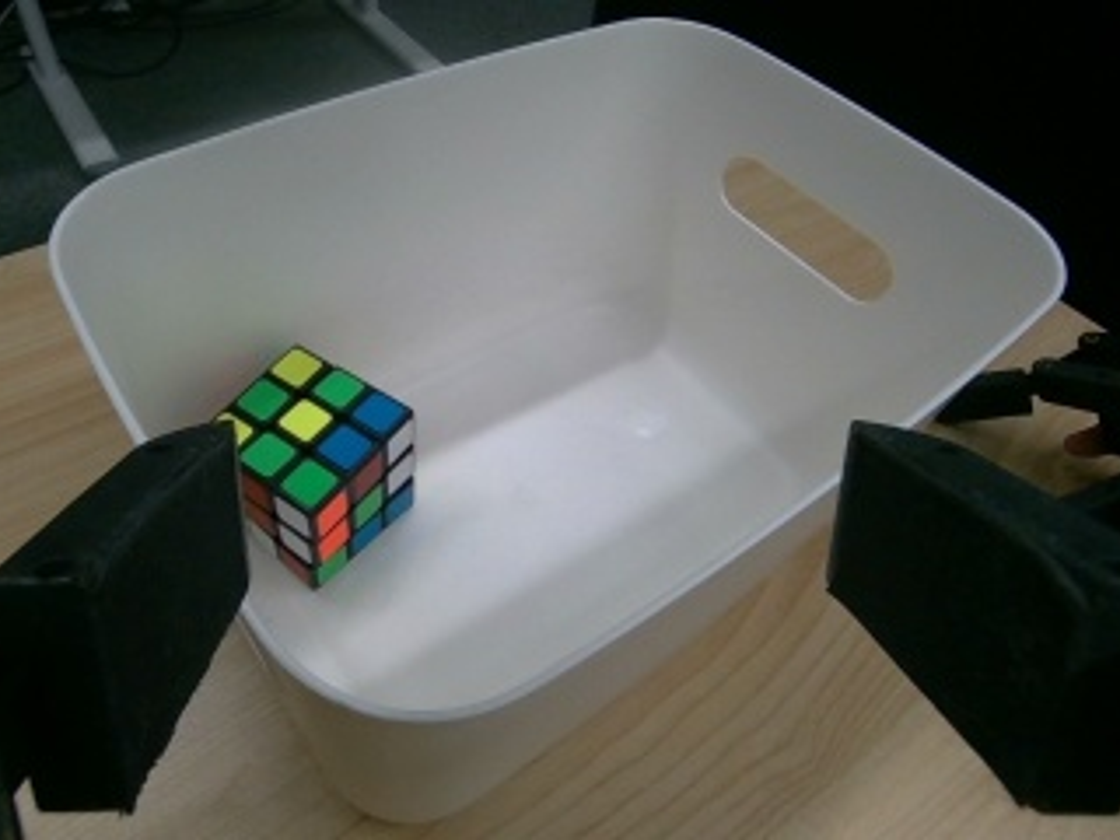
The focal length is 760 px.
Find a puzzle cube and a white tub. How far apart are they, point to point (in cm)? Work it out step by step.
Puzzle cube: at (323, 428), depth: about 26.9 cm
White tub: at (474, 229), depth: about 31.8 cm
Offset across the image: about 9.9 cm
Depth offset = 31.8 - 26.9 = 4.9 cm
Distance = sqrt(offset across the image^2 + depth offset^2) = sqrt(9.9^2 + 4.9^2) = 11.0 cm
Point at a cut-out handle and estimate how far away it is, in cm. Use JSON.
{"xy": [775, 204], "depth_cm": 47.3}
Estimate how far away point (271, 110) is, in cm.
161.1
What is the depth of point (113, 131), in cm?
151.6
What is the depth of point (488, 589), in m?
0.302
